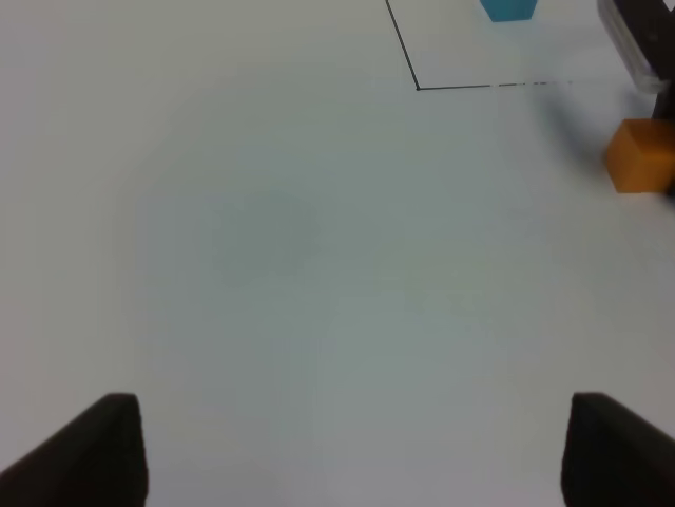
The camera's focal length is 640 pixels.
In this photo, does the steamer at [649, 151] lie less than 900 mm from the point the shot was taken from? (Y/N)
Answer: This photo doesn't show any steamer.
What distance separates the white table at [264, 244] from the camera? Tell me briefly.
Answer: Somewhere near 407 mm.
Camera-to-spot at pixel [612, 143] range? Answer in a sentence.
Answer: It's about 475 mm away.
